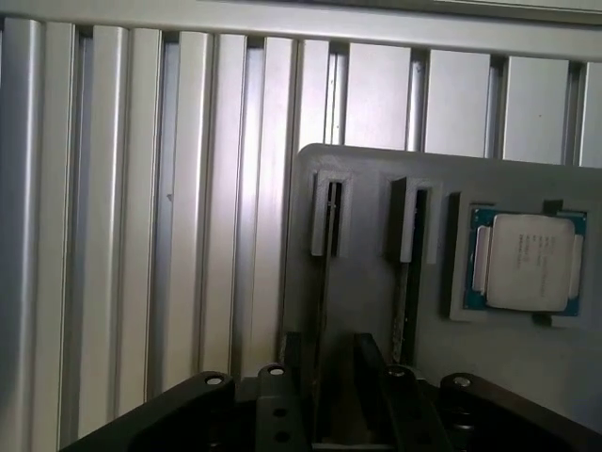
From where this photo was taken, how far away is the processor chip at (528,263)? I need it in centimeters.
~16.1 centimeters
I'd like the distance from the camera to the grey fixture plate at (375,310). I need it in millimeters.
~173 millimeters
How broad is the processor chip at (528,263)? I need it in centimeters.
~5.0 centimeters
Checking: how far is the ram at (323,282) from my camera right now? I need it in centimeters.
~16.8 centimeters
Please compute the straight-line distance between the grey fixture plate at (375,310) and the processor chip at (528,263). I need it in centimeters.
~7.0 centimeters
